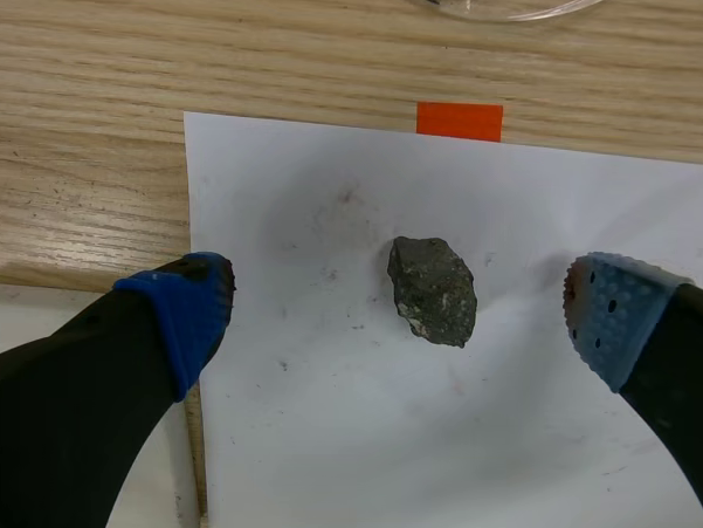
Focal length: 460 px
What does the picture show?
A rough, dark grey rock sits on a smudged white sheet between two blue-tipped gripper fingers, above a wooden surface.

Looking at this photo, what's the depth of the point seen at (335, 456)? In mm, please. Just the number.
154

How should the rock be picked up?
Grip it gently but firmly from both sides, as its surface is rough and may shed bits.

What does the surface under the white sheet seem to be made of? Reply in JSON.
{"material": "wood"}

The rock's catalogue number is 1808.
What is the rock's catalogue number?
It's 1808.

